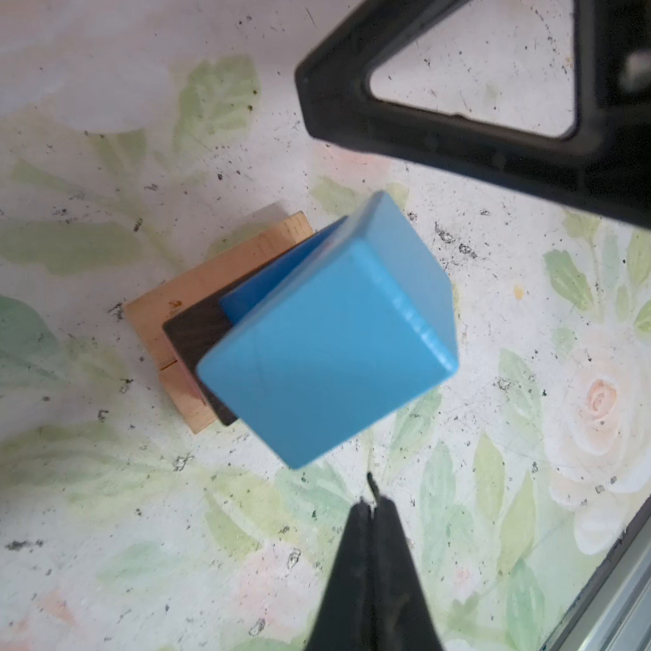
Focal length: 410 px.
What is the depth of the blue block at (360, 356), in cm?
6.9
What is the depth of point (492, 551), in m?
0.221
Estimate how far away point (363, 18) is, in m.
0.084
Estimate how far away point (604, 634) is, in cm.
26.0
